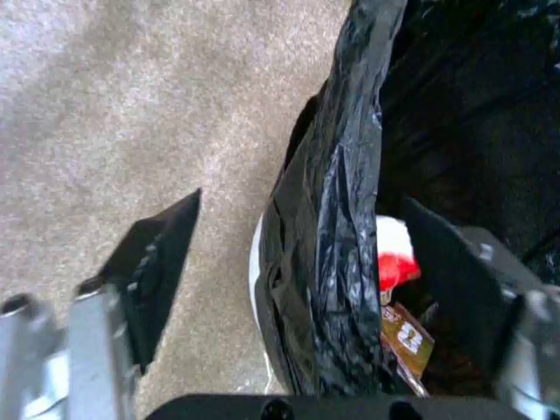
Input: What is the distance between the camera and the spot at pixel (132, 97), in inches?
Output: Around 13.0 inches.
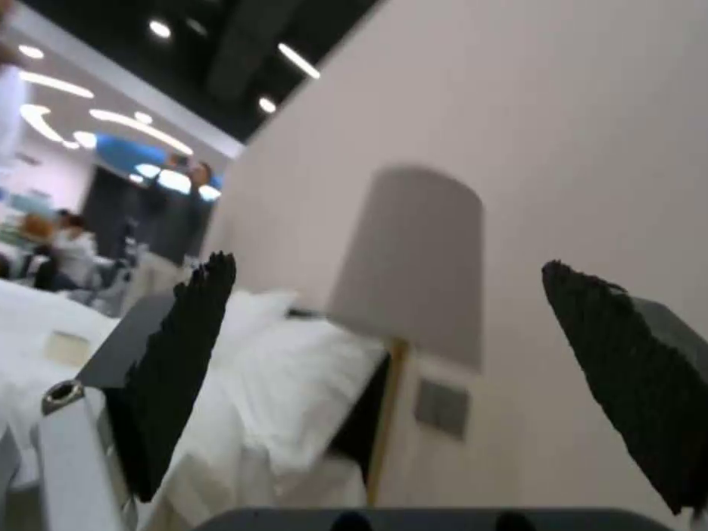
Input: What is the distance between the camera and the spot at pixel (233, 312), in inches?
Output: Around 66.9 inches.
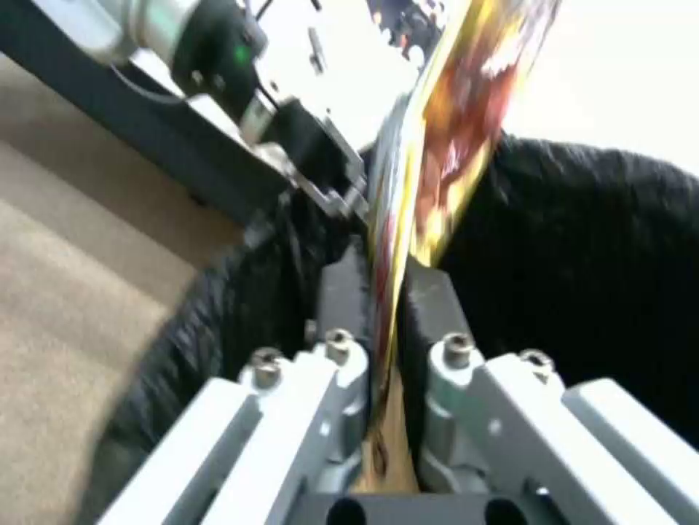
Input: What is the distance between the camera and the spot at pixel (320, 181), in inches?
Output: Around 9.1 inches.
